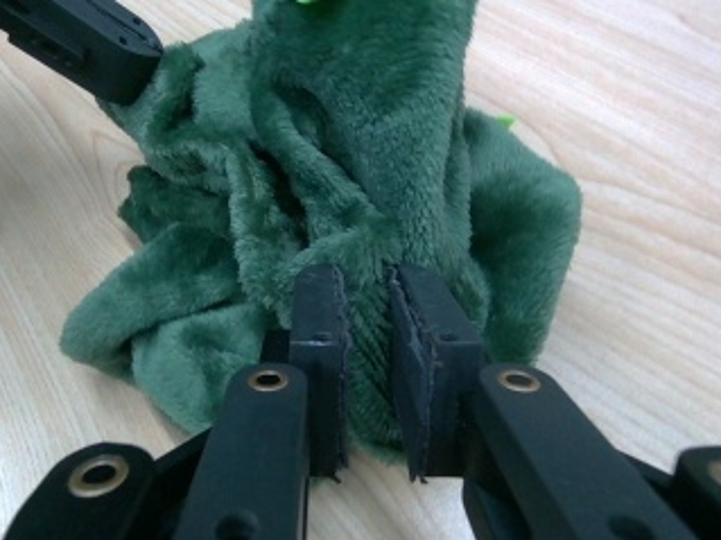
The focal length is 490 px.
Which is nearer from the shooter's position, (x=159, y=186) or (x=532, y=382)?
(x=532, y=382)

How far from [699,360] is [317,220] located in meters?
0.12

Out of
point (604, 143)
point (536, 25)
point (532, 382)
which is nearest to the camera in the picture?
point (532, 382)

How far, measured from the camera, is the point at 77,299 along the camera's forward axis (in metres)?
0.18

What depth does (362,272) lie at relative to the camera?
99 millimetres

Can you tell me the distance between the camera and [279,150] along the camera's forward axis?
123 mm

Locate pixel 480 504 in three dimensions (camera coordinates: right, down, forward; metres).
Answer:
(0.015, 0.030, 0.064)

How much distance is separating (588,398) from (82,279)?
0.18 m

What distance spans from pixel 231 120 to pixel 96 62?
48mm

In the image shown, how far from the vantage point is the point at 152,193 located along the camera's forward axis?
0.507 feet

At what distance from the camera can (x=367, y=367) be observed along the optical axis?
0.09m

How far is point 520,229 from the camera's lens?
136 mm

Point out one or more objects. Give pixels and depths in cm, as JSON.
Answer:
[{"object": "plush", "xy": [349, 159], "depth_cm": 11.6}]

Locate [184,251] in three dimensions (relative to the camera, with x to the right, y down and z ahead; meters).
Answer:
(-0.051, -0.005, 0.139)

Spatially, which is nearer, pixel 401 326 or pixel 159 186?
pixel 401 326

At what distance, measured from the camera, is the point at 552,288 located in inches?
5.33

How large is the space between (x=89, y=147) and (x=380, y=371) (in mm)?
200

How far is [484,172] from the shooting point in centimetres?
13.7
